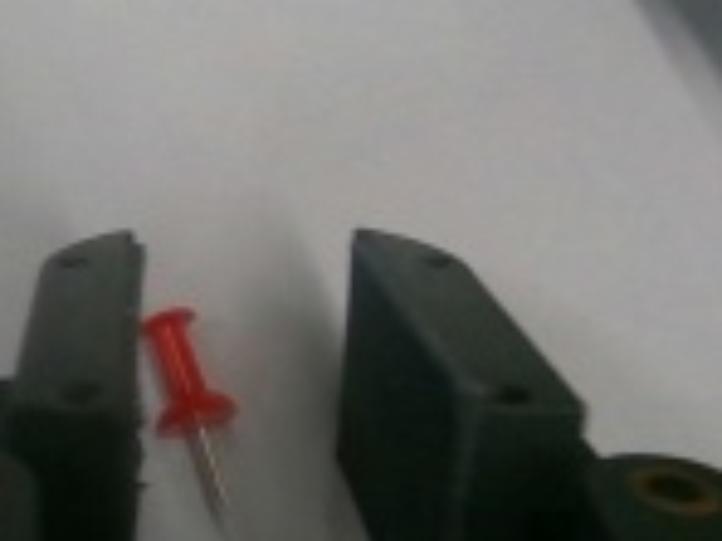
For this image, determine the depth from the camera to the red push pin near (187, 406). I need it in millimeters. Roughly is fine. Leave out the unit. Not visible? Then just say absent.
113
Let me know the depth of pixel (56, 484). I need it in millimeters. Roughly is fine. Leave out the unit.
71
